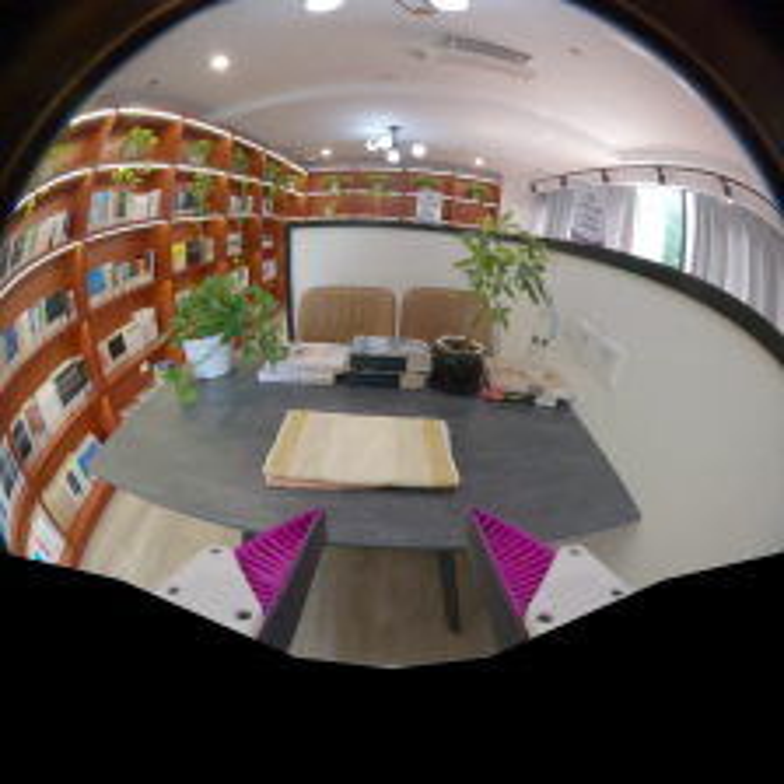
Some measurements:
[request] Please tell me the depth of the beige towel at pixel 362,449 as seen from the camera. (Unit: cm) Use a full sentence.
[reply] From the lens, the beige towel at pixel 362,449 is about 54.9cm away.
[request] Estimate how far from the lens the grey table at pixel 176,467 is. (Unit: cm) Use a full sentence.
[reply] The range from the camera to the grey table at pixel 176,467 is 47.1cm.
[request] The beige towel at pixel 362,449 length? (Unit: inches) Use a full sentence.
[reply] Physically, the beige towel at pixel 362,449 is about 13.0in in length.
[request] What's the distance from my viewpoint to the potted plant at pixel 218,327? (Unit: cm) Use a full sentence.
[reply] From the lens, the potted plant at pixel 218,327 is about 71.3cm away.
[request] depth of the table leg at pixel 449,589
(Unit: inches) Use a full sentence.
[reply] Seen from the camera, the table leg at pixel 449,589 lies at a depth of 29.7in.
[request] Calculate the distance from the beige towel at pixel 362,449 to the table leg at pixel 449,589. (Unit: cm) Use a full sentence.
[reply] A string stretched from the beige towel at pixel 362,449 to the table leg at pixel 449,589 would measure 56.9cm.
